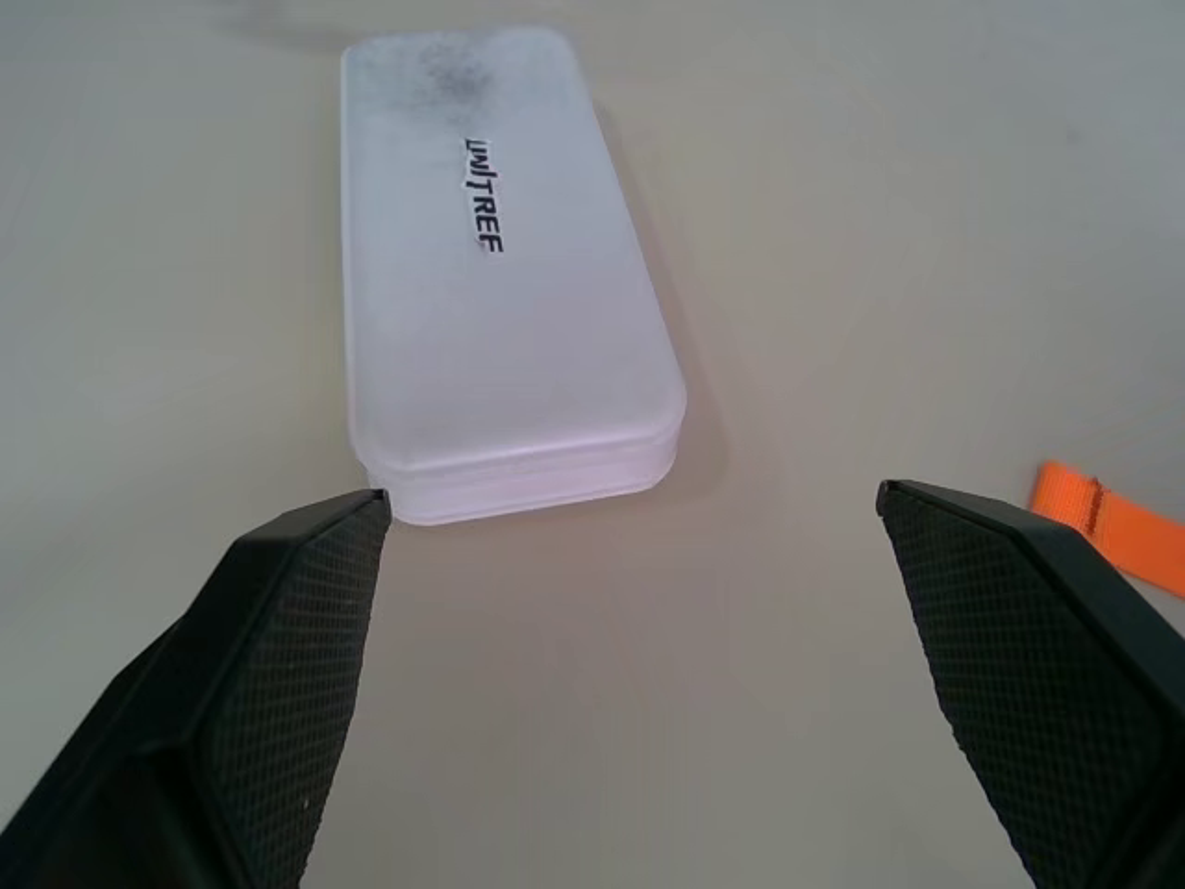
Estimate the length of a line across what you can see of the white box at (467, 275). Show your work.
Actual size: about 7.5 cm
Opposite edges: (344, 284), (644, 264)
Apparent size = sqrt((644 - 344)^2 + (284 - 264)^2) = 301 px
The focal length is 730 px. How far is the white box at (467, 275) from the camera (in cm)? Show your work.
Distance from the camera = focal length * actual size / apparent size = 730 * 7.5 / 301 = 18.2 cm
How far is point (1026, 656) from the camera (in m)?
0.069
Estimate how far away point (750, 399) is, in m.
0.201
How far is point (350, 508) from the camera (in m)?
0.088
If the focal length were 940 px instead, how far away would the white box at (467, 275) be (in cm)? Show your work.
Distance from the camera = focal length * actual size / apparent size = 940 * 7.5 / 301 = 23.4 cm
